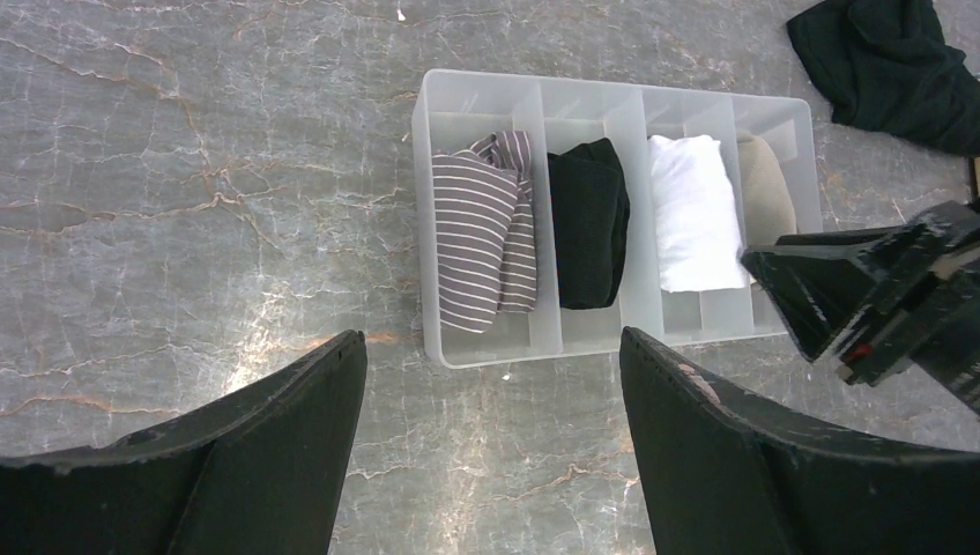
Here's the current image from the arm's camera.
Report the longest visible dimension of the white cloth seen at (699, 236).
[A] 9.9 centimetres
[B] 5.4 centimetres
A
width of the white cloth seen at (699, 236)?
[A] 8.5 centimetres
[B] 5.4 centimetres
B
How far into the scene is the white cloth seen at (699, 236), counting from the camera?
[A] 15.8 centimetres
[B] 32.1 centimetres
B
